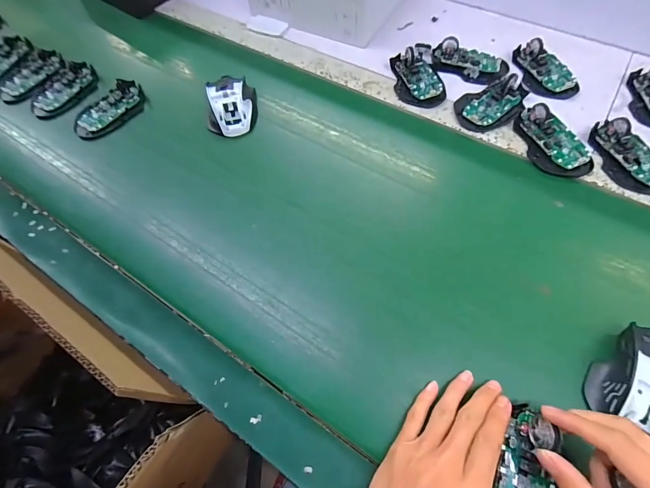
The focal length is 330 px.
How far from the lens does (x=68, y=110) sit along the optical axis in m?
0.50

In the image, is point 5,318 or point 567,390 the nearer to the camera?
point 567,390

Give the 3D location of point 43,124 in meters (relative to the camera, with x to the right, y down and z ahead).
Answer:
(-0.439, -0.187, 0.508)

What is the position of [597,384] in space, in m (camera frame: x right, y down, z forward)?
(0.248, 0.128, 0.297)

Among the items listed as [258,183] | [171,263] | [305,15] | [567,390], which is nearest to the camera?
[567,390]

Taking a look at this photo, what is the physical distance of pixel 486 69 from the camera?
1.639ft

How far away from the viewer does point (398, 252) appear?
15.54 inches

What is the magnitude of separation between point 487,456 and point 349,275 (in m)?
0.20

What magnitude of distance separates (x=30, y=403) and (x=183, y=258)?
440mm

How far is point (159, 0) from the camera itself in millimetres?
642

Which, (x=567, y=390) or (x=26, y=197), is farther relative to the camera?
(x=26, y=197)

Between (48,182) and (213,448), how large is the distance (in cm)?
47.0

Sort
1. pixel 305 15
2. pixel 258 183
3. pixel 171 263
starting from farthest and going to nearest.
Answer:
1. pixel 305 15
2. pixel 258 183
3. pixel 171 263

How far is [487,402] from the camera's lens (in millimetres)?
282

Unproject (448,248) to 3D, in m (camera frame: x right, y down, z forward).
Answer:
(0.149, 0.005, 0.394)

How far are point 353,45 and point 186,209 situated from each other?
0.40m

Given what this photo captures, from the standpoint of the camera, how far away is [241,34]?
58.0 cm

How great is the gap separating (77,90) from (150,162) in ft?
0.70

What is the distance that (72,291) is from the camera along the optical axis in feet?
1.19

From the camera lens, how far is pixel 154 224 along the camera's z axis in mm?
407

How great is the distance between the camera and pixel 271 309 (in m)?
0.35

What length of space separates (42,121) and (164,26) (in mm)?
277
